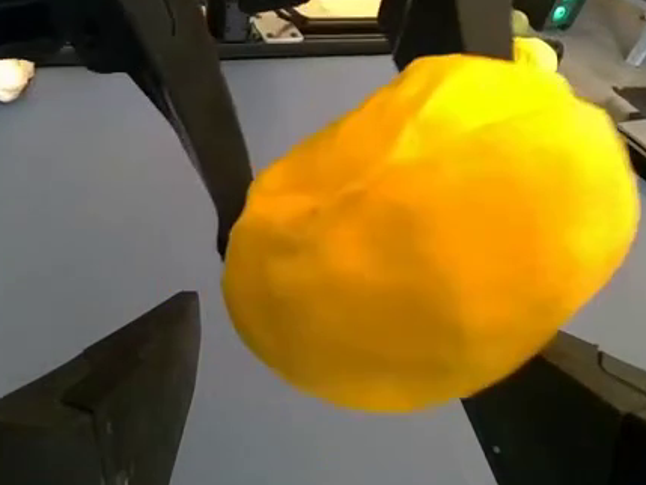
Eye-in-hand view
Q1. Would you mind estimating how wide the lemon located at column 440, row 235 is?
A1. 60 mm.

